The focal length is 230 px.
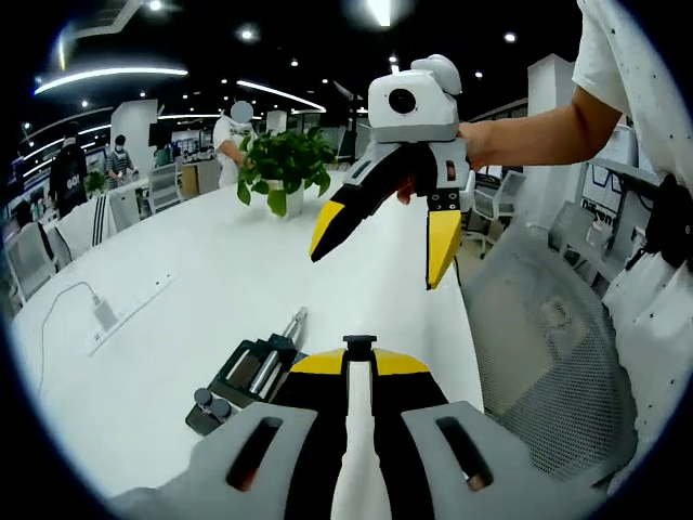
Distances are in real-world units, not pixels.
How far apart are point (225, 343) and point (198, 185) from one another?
4.911 metres

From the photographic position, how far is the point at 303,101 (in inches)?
202.42

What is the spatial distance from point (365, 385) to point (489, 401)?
16.9 centimetres

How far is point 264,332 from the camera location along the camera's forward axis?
30.1cm

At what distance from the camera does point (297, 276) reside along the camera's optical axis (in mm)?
435

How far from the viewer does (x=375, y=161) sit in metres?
0.190

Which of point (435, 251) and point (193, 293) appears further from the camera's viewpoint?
point (193, 293)

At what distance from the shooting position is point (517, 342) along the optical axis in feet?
0.787

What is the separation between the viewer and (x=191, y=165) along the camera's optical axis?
352.8 cm

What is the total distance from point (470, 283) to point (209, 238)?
667 millimetres

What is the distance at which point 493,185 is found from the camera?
2.444 meters

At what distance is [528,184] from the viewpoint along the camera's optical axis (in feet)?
6.654

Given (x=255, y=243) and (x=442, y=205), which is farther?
(x=255, y=243)

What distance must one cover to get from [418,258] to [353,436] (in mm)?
432

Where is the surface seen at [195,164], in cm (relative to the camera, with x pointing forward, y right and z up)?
(356.6, -322.4, 179.9)

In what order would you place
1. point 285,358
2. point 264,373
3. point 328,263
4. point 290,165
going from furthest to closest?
point 290,165
point 328,263
point 285,358
point 264,373

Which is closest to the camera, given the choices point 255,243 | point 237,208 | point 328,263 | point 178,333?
point 178,333

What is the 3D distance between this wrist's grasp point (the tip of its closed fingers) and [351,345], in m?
0.010

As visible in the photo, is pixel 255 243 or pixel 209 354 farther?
pixel 255 243

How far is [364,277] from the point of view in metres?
0.451

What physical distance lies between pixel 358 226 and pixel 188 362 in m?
0.579

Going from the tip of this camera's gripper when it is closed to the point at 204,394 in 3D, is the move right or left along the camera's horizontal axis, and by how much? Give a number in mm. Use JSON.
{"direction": "left", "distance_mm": 136}

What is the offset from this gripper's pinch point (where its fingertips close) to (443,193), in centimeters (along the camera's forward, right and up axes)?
(3.3, 5.9, 10.0)

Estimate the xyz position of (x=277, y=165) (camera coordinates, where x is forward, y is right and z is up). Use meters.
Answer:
(0.623, -0.229, 0.262)

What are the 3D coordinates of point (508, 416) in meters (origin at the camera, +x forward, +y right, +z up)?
(0.174, 0.185, -0.197)

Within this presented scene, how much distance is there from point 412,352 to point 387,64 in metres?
5.190

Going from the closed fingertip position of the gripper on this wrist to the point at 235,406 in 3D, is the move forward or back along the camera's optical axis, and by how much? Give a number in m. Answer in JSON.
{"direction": "forward", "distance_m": 0.036}
